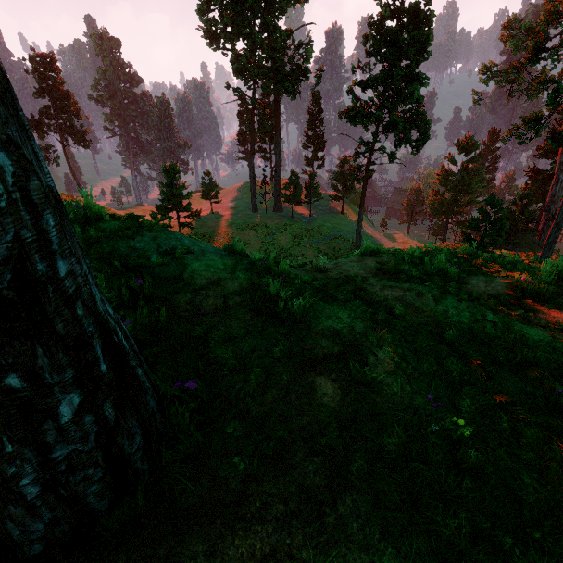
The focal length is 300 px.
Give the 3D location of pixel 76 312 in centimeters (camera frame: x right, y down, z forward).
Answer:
(-104, 16, 152)

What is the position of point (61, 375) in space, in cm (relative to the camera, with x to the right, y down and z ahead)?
(-107, 46, 145)

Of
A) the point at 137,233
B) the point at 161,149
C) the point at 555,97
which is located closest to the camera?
the point at 137,233

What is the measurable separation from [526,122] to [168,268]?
23049 mm

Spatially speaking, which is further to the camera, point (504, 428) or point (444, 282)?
point (444, 282)

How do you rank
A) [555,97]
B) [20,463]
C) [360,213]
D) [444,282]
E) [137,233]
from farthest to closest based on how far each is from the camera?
1. [360,213]
2. [555,97]
3. [444,282]
4. [137,233]
5. [20,463]

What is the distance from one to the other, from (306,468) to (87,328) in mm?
1675

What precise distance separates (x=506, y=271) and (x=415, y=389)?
20.4 ft

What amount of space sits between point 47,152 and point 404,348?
213 feet

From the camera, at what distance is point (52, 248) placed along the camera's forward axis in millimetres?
1418

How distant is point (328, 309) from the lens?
3620mm

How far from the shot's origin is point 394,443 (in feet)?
7.26

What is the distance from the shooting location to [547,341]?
3.89 m

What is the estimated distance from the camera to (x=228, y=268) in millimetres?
4565

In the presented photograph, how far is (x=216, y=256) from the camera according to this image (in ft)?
15.9

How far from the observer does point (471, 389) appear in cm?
304

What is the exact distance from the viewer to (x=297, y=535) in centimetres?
174

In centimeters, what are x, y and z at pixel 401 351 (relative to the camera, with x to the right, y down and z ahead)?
(129, 75, 314)

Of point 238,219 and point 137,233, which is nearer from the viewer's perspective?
point 137,233

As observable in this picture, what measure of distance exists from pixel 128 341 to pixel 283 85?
40.1m

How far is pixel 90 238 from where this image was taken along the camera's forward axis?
181 inches

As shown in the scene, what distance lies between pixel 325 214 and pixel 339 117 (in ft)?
59.5

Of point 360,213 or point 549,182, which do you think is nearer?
point 360,213
